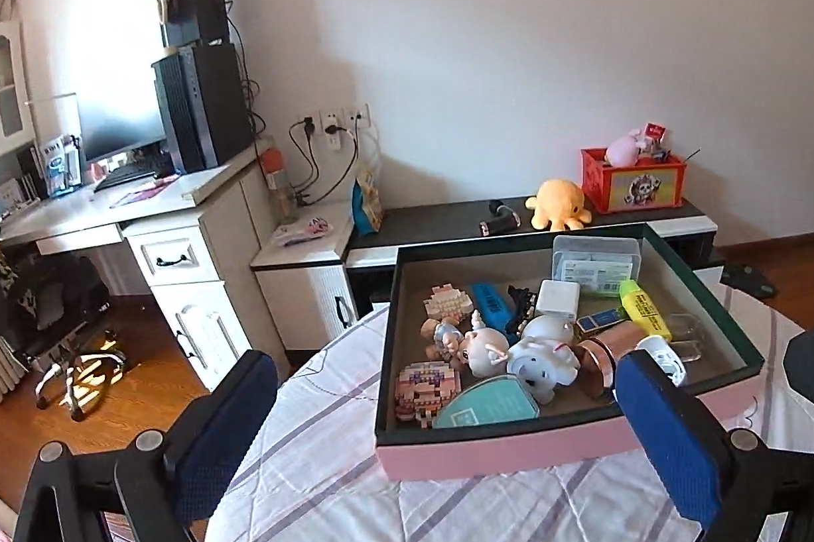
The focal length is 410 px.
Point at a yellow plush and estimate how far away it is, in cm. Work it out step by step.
Location: (557, 204)
Edge pixels: (534, 214), (584, 198)
Apparent span = sqrt((584 - 534)^2 + (214 - 198)^2) = 52 px
Real span: about 16.3 cm
Distance from the camera = focal length * real span / apparent span = 410 * 16.3 / 52 = 128.5 cm
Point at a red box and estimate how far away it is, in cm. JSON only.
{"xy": [649, 183], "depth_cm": 123.9}
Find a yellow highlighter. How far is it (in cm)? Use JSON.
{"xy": [638, 303], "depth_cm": 33.4}
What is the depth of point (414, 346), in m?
0.36
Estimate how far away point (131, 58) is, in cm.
105.4
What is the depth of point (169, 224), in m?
0.91
